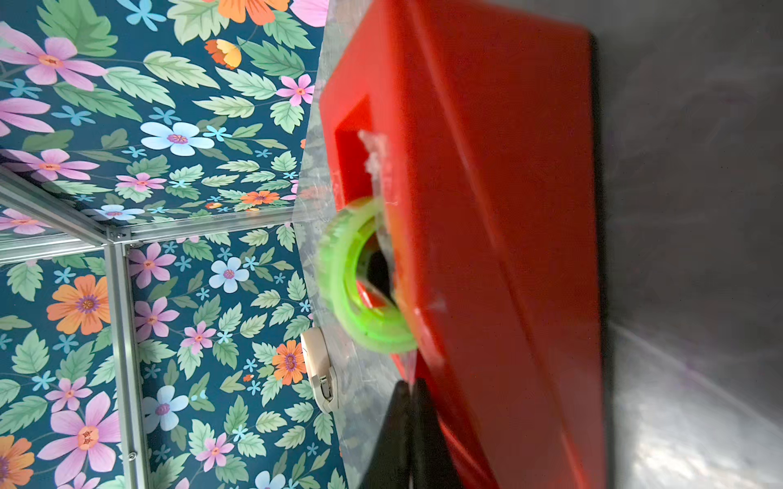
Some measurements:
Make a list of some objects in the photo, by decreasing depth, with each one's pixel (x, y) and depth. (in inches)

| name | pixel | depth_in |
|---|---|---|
| green tape roll | [384, 329] | 2.8 |
| red tape dispenser | [483, 113] | 2.4 |

